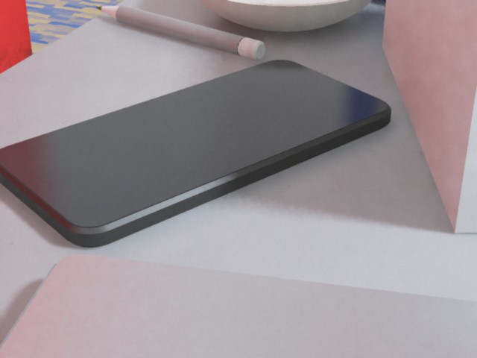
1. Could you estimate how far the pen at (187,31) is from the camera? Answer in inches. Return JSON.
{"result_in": 18.1}
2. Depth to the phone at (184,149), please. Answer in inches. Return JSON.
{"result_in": 13.5}
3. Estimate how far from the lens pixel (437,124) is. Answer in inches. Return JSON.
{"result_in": 13.0}
